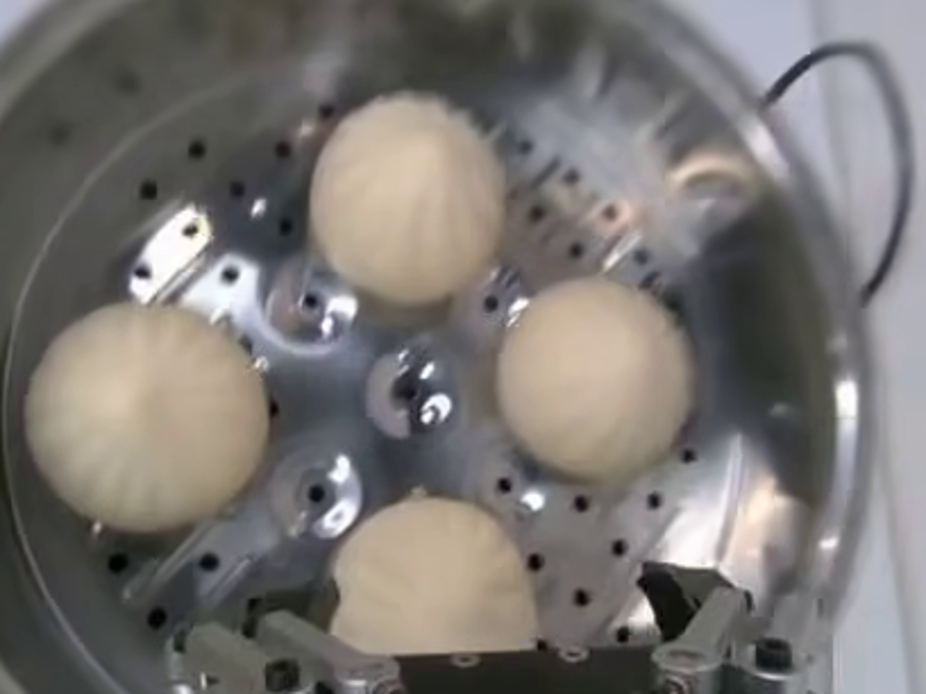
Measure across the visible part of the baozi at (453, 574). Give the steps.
Real size: about 6.7 cm
Opposite edges: (334, 574), (527, 574)
Size in the image = 527 - 334 = 193 px
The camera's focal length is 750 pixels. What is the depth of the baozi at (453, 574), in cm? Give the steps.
Distance from the camera = focal length * real size / size in the image = 750 * 6.7 / 193 = 26.0 cm
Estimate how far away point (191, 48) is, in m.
0.254
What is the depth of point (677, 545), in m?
0.292
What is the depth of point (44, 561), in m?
0.247
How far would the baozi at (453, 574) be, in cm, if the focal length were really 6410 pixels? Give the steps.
Distance from the camera = focal length * real size / size in the image = 6410 * 6.7 / 193 = 222.5 cm
